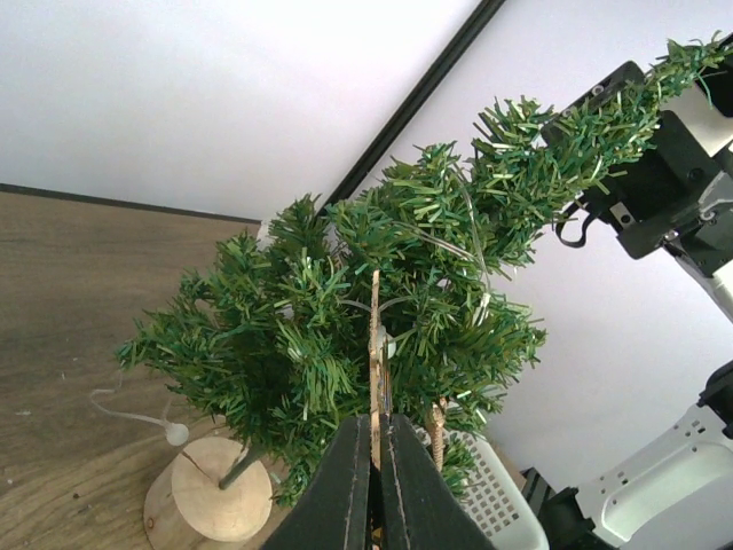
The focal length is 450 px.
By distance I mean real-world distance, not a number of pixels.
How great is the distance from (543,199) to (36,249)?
540mm

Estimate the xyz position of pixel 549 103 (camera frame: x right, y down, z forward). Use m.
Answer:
(0.354, -0.348, 0.886)

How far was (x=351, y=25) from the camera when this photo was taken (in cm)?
74.7

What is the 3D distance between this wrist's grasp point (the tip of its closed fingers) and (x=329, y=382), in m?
0.119

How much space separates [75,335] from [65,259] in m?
0.117

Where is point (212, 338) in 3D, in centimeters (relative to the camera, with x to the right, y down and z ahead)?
(-8.4, 3.2, 23.8)

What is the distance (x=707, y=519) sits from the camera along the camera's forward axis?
759mm

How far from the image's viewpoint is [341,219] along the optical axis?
0.757 feet

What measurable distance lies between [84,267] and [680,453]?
72.0cm

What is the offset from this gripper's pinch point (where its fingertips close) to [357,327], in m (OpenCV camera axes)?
(-0.007, -0.010, 0.137)

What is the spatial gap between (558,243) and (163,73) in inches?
28.90

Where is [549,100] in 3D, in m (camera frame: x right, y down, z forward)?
(0.354, -0.355, 0.886)

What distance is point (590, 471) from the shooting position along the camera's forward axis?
850 millimetres

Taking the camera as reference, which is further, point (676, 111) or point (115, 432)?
point (115, 432)

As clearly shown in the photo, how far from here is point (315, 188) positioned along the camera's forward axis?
3.387 feet

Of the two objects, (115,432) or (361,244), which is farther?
(115,432)

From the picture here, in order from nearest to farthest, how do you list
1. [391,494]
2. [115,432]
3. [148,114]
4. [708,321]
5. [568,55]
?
[391,494]
[115,432]
[148,114]
[708,321]
[568,55]

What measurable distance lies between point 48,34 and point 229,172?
1.157ft

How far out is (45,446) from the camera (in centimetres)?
36.0

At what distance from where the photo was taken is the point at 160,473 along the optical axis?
40.5 cm

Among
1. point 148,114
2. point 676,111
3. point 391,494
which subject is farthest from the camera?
point 148,114

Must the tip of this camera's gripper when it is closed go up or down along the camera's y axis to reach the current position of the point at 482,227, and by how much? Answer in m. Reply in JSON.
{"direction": "up", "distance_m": 0.063}

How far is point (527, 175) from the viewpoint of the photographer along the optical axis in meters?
0.245

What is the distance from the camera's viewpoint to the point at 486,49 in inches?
37.25

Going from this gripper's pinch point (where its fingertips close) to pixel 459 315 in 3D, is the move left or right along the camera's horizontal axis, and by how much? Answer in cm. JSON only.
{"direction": "right", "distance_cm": 4.4}

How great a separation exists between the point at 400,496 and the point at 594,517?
60.0cm
